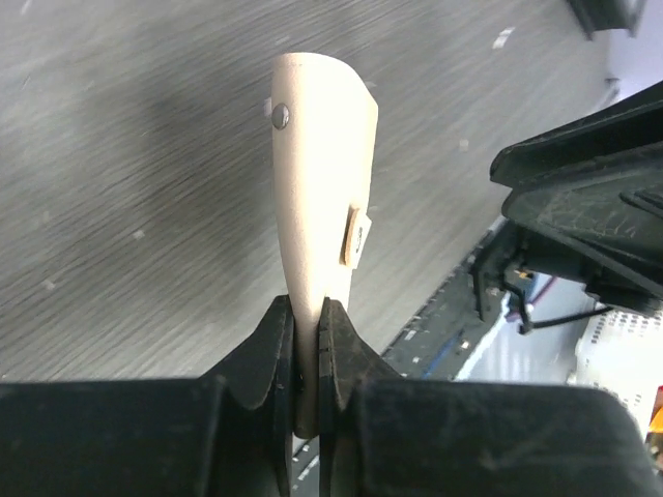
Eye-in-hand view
point (103, 304) camera depth:
16.2 cm
point (463, 276) compared to point (50, 117), nearer:
Point (50, 117)
range to point (477, 139):
35.2 cm
point (295, 292) depth (from camera):
12.0 cm
depth order point (177, 307) vs point (573, 59) - farther:
Point (573, 59)
